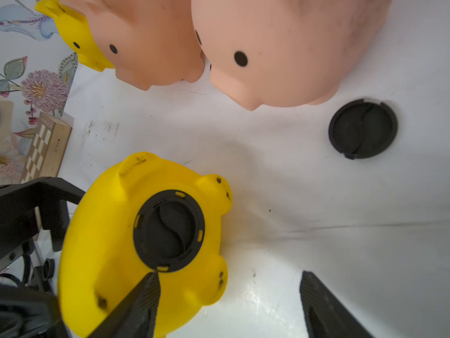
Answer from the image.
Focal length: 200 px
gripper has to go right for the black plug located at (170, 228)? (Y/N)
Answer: N.
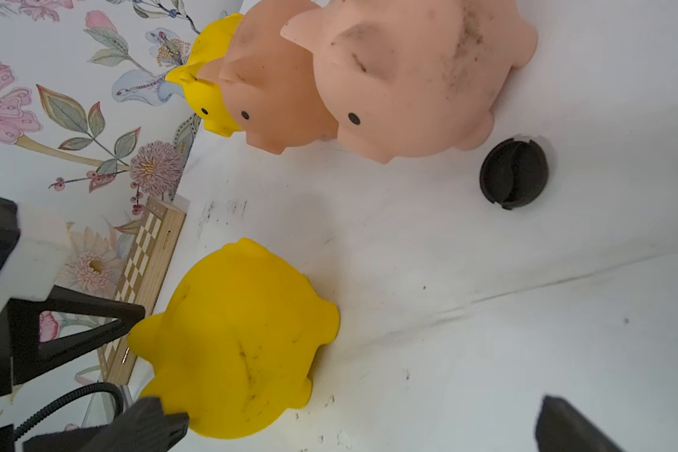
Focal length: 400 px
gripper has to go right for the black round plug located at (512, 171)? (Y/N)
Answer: Y.
